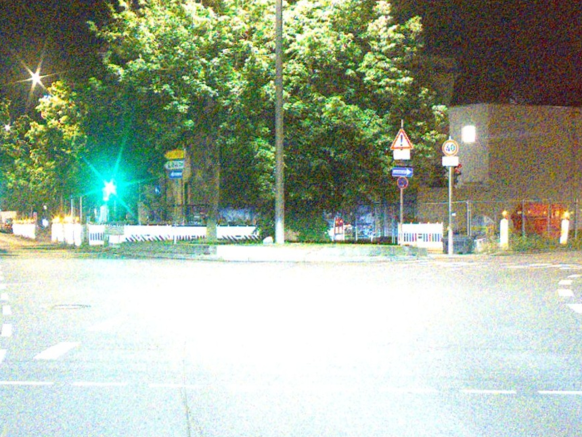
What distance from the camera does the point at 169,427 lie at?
315 inches

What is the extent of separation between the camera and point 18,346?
1257 cm

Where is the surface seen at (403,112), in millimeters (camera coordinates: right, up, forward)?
(4510, 4088, 44722)

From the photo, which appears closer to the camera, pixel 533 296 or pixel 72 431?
pixel 72 431

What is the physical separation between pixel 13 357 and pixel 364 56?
39.4 meters

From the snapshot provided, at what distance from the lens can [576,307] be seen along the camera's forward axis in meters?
17.7

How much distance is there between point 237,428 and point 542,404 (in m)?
2.81

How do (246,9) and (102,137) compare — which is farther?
(102,137)

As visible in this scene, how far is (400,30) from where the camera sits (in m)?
45.7

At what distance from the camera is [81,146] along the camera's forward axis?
61597 millimetres

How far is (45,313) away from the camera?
16.8m

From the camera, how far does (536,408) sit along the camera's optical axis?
9000 millimetres

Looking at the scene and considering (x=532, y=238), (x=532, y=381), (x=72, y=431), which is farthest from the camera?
(x=532, y=238)

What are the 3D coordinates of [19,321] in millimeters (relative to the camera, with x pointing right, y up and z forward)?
(-3913, -1410, 15511)

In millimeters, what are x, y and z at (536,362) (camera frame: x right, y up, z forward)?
(2544, -1424, 11595)

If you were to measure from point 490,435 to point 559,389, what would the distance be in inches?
93.0

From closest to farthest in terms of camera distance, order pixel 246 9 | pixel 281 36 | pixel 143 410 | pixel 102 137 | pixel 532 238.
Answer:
pixel 143 410, pixel 281 36, pixel 246 9, pixel 532 238, pixel 102 137

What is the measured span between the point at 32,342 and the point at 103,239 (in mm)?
41451

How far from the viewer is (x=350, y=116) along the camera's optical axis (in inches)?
1697

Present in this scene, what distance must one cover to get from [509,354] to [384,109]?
3378cm

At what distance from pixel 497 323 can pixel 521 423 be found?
274 inches

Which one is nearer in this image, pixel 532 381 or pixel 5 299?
pixel 532 381

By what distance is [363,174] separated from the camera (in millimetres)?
43537
